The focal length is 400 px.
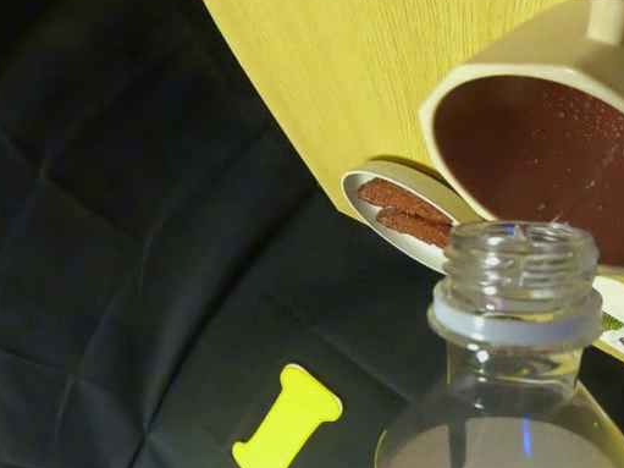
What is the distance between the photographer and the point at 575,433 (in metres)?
0.060

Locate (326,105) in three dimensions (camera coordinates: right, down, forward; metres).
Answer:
(0.002, -0.150, 0.402)

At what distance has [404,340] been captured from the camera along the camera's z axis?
2.204 feet

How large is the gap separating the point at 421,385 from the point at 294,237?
19.48 inches

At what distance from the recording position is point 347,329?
74.9cm

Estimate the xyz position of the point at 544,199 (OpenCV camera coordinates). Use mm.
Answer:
(79, -17, 125)

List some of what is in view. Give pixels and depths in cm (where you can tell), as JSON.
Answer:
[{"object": "uncapped bottle", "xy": [506, 452], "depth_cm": 6.3}, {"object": "filled cup", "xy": [592, 130]}]

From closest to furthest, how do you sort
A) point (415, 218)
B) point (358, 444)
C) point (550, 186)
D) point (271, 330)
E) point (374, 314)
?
1. point (550, 186)
2. point (415, 218)
3. point (358, 444)
4. point (374, 314)
5. point (271, 330)

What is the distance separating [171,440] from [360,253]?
0.746 meters

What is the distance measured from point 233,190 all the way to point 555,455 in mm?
933

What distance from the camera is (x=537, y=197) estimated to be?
12.6 centimetres

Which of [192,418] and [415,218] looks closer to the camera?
[415,218]

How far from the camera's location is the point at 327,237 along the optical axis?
2.945 ft

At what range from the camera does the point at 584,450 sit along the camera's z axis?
5.8cm

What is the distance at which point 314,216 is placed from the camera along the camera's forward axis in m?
0.957

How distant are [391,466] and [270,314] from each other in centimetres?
81.4

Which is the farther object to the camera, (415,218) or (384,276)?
(384,276)

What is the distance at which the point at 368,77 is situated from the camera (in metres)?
0.311
